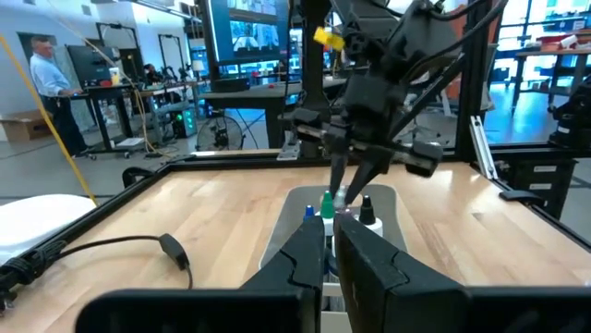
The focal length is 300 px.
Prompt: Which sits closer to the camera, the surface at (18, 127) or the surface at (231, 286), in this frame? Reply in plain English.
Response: That's the surface at (231, 286).

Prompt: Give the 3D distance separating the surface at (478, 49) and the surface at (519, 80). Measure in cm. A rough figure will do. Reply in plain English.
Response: Just about 454 cm.

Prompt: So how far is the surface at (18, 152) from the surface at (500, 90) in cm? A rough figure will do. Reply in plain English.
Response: 701 cm or so.

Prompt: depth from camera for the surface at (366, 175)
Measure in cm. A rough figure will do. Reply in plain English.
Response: Depth: 34 cm.

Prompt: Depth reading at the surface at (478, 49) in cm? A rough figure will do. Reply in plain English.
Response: The surface at (478, 49) sits about 62 cm away.

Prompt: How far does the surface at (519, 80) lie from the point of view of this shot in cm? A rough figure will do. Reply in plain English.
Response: I'd say 412 cm.

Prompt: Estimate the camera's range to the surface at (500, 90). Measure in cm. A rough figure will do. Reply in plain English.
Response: The surface at (500, 90) sits about 428 cm away.

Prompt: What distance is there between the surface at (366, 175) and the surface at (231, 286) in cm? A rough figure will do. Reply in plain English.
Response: Estimated: 21 cm.

